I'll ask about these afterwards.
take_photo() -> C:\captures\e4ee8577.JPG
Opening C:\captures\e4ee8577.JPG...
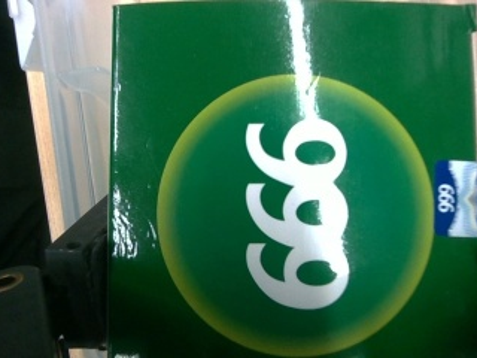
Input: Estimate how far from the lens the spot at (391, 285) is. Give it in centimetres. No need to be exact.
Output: 6 cm.
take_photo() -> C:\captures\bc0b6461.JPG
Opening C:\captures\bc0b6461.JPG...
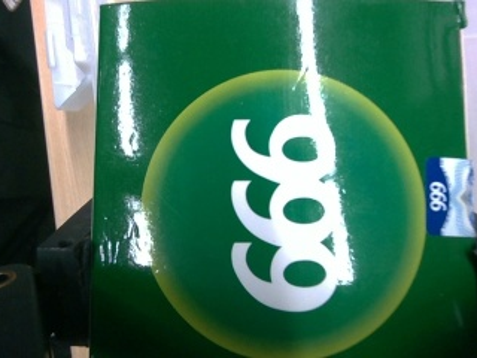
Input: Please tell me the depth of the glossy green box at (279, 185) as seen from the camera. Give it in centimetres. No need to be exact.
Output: 6 cm.
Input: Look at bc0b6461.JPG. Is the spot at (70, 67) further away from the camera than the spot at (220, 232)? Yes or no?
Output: Yes.
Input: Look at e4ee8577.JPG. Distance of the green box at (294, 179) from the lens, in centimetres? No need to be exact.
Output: 6 cm.
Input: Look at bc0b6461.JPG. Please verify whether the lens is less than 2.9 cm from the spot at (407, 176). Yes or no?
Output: No.
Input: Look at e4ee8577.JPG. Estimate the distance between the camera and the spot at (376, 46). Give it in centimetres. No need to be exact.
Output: 6 cm.
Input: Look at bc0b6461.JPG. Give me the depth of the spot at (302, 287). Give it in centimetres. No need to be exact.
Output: 6 cm.
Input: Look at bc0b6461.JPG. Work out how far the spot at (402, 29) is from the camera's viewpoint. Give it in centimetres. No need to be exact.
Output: 6 cm.
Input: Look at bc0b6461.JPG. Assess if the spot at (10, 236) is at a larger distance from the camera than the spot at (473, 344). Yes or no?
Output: Yes.
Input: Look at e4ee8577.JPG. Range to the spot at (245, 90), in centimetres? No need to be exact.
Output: 6 cm.
